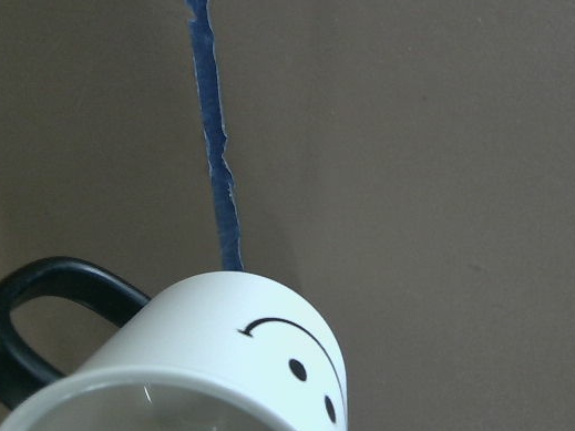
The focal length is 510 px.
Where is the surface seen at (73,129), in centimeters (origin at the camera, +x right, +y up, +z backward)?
(-9.1, 3.7, -22.1)

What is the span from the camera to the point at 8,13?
0.700 ft

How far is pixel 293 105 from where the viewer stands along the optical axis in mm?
214

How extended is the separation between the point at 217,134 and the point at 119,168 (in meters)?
0.046

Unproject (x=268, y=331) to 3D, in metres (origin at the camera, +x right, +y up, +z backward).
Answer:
(-0.005, -0.031, -0.136)

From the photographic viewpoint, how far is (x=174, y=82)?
0.706 ft

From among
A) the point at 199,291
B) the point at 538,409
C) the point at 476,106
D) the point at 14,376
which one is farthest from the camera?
the point at 538,409

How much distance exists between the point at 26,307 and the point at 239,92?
0.453 feet

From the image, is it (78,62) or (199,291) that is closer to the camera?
(199,291)

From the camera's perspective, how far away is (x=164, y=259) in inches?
9.07

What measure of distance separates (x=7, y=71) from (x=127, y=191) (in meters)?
0.070

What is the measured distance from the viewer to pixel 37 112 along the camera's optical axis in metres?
0.221

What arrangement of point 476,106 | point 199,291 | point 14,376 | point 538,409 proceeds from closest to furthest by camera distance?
point 14,376 → point 199,291 → point 476,106 → point 538,409

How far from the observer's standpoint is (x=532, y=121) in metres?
0.210

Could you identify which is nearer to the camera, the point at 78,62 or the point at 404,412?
the point at 78,62

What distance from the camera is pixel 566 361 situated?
0.229 metres

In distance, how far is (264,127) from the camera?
21.7 centimetres

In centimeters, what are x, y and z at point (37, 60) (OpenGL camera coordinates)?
(-10.4, 6.5, -21.7)

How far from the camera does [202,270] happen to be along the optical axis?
0.230 meters

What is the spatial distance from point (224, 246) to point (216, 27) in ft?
0.303

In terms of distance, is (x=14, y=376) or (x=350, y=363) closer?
(x=14, y=376)

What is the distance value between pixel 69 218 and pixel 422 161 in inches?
6.12

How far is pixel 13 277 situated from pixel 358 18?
157 mm
